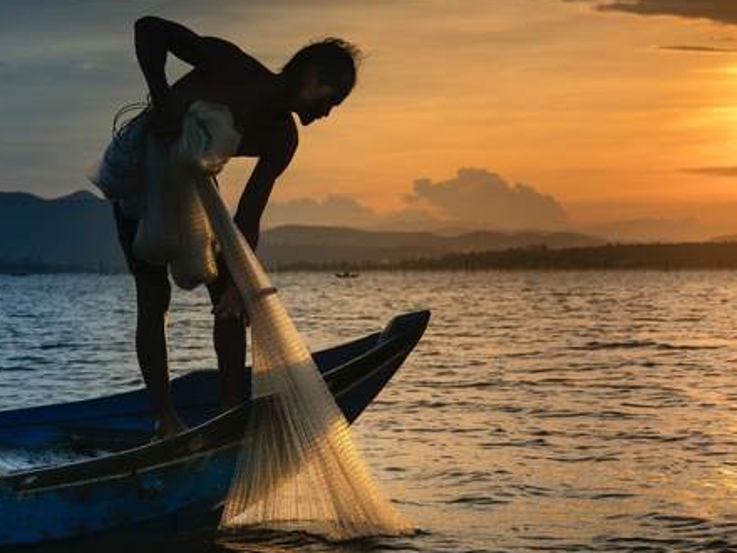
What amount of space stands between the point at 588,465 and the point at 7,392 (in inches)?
635

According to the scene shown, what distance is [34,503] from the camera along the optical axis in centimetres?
908

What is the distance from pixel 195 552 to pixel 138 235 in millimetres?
2544

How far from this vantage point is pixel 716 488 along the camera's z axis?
44.1ft

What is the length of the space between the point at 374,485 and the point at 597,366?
2396 cm

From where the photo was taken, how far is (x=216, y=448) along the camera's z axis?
30.2 ft

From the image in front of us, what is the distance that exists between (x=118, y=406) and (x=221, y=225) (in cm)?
342

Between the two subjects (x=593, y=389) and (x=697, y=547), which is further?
(x=593, y=389)

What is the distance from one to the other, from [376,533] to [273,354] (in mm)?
2410

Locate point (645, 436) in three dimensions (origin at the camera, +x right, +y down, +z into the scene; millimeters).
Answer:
(3735, 2155, 17998)

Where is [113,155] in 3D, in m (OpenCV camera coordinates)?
(-1.75, -0.83, 9.20)

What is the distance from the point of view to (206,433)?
9058mm

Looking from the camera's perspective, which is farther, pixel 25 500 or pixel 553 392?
pixel 553 392

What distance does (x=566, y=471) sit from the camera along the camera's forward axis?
14800 mm

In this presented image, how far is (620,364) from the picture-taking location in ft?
110

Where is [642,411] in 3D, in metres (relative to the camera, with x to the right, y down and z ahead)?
(4.40, 2.17, 21.45)

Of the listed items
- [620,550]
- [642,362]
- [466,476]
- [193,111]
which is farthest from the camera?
[642,362]

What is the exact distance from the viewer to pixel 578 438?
17985mm

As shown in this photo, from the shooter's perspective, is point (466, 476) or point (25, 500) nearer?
point (25, 500)

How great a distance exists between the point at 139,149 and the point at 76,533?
2.66 metres

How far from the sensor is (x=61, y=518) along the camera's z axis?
9153 millimetres

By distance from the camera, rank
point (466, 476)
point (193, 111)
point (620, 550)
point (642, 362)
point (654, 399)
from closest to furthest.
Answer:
1. point (193, 111)
2. point (620, 550)
3. point (466, 476)
4. point (654, 399)
5. point (642, 362)

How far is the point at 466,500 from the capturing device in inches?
506
